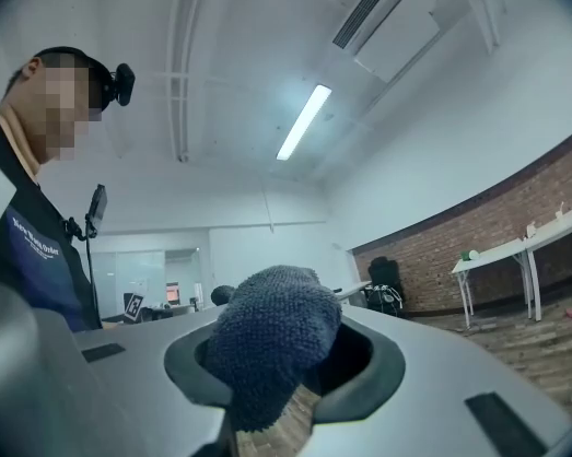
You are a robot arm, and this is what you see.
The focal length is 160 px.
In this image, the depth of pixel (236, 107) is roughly 2.03 meters.
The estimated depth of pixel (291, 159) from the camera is 3.03 meters.
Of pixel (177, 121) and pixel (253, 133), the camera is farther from pixel (253, 133).
